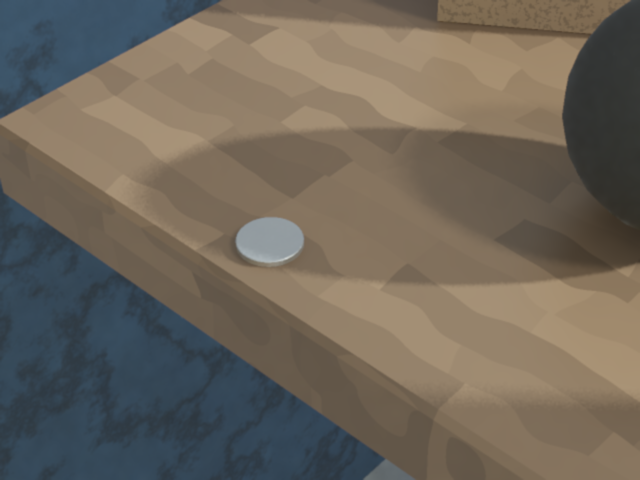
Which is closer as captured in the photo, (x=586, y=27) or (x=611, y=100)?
(x=611, y=100)

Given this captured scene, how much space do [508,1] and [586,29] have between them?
1.09 inches

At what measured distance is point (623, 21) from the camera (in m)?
0.308

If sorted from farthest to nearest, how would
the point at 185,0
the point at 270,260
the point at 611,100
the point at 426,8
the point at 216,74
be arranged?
the point at 185,0, the point at 426,8, the point at 216,74, the point at 270,260, the point at 611,100

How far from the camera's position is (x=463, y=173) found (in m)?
0.358

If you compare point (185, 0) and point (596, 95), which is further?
point (185, 0)

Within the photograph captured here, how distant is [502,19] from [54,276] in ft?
1.636

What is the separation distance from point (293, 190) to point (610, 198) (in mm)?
90

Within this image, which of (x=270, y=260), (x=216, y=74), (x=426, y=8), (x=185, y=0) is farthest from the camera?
(x=185, y=0)

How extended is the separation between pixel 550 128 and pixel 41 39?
0.441m

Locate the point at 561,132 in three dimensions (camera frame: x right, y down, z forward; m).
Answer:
(0.073, -0.032, 0.372)

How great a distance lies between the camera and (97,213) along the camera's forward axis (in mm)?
360

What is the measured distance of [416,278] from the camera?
0.325 metres

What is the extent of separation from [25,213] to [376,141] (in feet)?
1.540

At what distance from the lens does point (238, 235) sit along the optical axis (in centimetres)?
33.6

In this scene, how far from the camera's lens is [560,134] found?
37.2cm

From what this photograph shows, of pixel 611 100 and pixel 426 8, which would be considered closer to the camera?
pixel 611 100

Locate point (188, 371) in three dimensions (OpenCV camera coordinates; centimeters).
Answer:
(-10.7, 10.7, 101.4)

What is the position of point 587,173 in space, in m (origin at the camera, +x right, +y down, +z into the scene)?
(0.068, -0.017, 0.317)

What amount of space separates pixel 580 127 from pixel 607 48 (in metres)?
0.021

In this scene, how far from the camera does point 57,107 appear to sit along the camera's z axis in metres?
0.386

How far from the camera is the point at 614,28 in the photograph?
1.013 feet

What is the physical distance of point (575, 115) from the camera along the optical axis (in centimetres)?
31.4
